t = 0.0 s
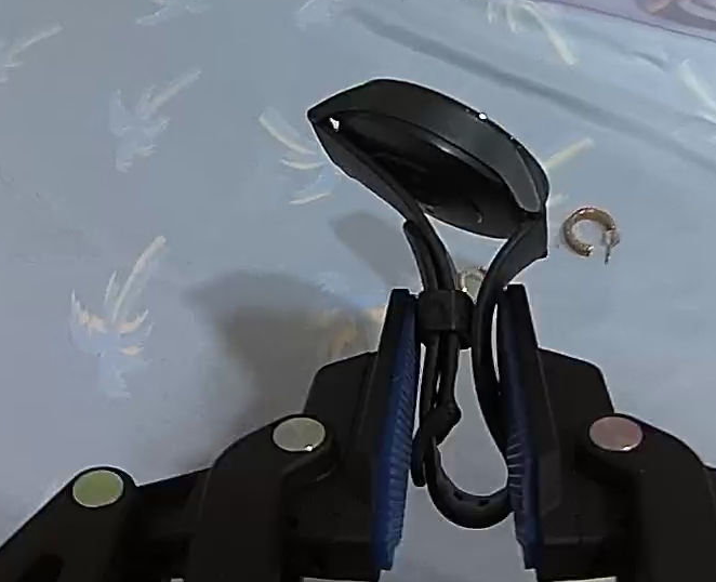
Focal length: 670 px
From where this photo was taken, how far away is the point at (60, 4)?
31.3 centimetres
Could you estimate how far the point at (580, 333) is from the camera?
20.5 centimetres
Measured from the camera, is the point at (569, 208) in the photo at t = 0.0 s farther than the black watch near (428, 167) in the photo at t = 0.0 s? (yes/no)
Yes
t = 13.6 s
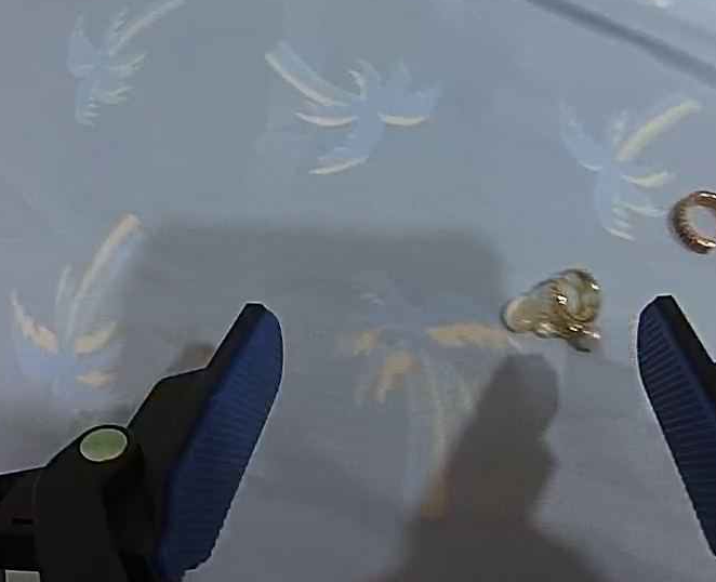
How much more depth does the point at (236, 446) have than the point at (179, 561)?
2.5 centimetres
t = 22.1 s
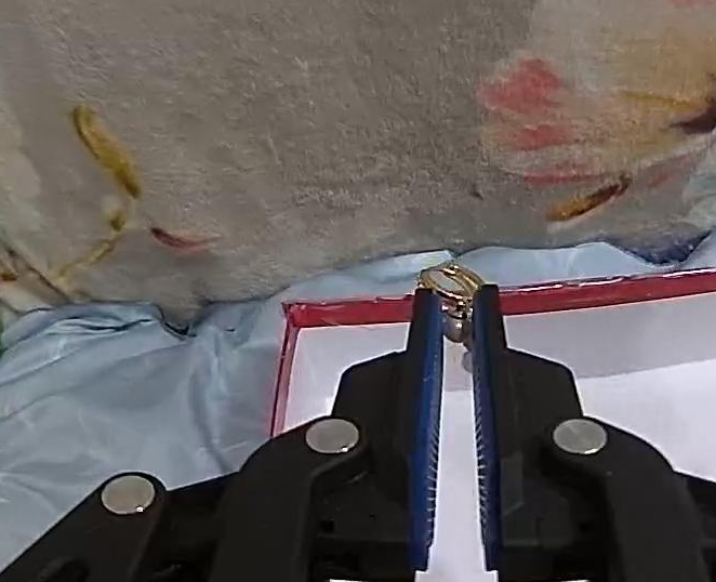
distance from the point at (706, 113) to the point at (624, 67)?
6.8 centimetres
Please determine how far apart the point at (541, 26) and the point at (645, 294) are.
15.9 centimetres
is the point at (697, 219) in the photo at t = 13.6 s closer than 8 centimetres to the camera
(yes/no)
No
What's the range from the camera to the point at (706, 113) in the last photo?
33.3 centimetres
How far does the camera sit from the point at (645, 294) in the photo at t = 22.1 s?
34.5 centimetres
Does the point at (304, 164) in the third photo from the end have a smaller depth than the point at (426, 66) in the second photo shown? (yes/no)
No
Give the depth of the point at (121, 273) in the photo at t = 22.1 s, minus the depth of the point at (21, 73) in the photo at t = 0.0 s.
17.2 centimetres
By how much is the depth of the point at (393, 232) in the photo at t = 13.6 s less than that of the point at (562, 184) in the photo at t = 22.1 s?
21.8 centimetres
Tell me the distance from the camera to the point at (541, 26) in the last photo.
29.3 centimetres
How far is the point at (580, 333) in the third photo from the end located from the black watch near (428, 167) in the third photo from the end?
10.3 centimetres
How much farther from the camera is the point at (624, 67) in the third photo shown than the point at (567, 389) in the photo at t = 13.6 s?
16.1 centimetres
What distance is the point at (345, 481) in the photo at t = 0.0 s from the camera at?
7.8 centimetres
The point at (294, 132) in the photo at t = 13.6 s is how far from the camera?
17.9 centimetres
